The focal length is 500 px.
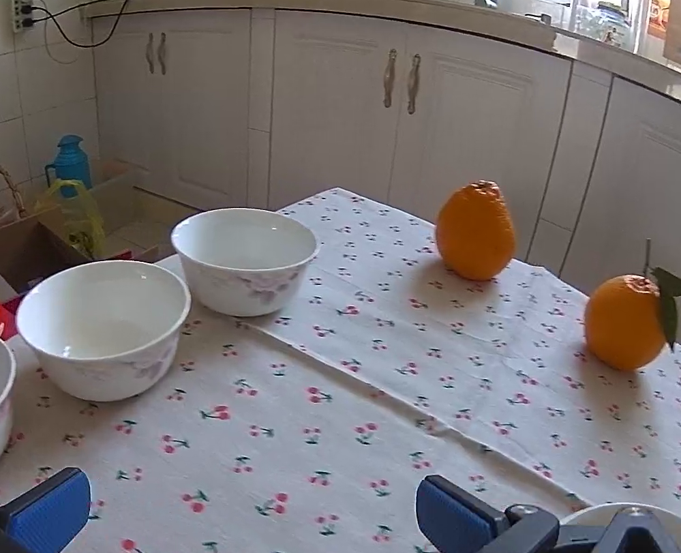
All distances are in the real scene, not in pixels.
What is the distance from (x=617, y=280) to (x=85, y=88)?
188.0 centimetres

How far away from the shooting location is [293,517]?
24.2 centimetres

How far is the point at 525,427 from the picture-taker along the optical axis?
1.073 ft

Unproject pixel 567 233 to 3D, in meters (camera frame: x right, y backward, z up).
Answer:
(0.504, -1.050, 0.109)

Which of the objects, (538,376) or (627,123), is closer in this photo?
(538,376)

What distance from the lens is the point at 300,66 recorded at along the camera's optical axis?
125.4cm

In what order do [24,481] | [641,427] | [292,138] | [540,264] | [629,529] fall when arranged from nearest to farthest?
[629,529]
[24,481]
[641,427]
[540,264]
[292,138]

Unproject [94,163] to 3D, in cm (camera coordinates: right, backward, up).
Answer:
(-93.3, -179.4, 47.1)

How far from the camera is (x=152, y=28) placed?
4.767 feet

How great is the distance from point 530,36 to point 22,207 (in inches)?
53.15

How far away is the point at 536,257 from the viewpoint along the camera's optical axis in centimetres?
111.3

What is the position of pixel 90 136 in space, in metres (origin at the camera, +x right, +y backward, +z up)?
(-0.943, -1.770, 0.584)

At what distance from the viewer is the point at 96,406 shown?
0.284 meters

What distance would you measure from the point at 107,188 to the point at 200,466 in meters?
1.594

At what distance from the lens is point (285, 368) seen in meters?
0.344

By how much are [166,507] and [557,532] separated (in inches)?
8.46

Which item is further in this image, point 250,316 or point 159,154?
point 159,154

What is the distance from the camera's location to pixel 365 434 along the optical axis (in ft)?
0.991

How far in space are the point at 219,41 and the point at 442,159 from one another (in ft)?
2.392

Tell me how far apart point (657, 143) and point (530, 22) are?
13.40 inches

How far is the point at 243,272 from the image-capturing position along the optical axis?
34.1 cm

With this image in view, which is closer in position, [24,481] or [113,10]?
[24,481]

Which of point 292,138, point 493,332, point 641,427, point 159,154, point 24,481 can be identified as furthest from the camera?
point 159,154
